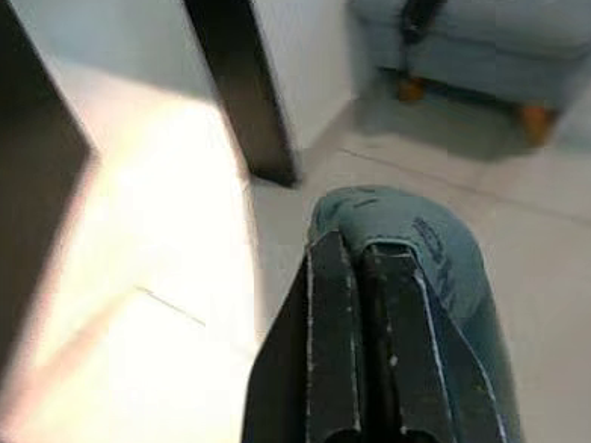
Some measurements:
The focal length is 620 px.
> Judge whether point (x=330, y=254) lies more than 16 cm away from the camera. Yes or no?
No.
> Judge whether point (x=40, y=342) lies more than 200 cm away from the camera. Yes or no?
No.
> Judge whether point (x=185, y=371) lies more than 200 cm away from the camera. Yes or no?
No.
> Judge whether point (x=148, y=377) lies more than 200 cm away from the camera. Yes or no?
No.
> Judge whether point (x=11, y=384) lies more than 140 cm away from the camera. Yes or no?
No.
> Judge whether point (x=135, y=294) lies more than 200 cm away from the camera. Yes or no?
No.
